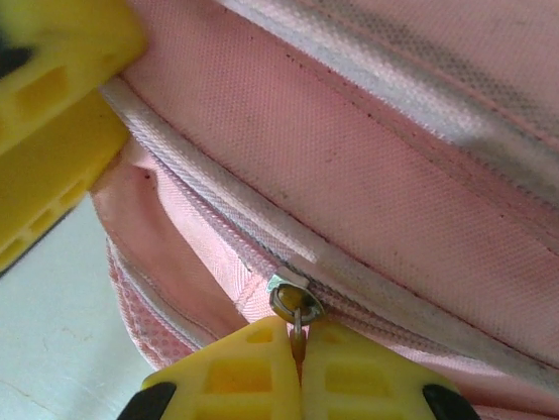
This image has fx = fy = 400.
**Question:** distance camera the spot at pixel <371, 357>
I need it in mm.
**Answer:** Approximately 73mm.

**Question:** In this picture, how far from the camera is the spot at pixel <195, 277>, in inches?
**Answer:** Approximately 4.9in.

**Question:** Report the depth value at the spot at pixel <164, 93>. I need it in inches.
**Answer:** Approximately 3.4in.

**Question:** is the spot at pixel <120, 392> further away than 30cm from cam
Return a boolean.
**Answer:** False

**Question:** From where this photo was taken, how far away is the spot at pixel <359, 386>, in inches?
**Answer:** Approximately 2.8in.

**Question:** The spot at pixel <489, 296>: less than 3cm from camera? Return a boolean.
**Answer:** False

